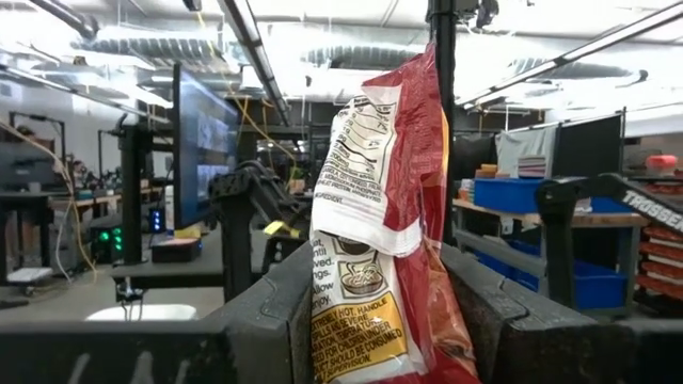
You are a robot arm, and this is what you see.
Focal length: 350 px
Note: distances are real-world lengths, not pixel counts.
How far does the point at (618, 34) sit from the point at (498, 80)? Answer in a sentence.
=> The straight-line distance between the point at (498, 80) and the point at (618, 34) is 1.26 m.
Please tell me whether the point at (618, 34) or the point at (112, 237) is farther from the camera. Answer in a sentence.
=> Between the point at (618, 34) and the point at (112, 237), the greater distance from the camera belongs to the point at (112, 237).
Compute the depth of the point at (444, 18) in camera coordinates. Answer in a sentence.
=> The point at (444, 18) sits 0.59 m from the camera.
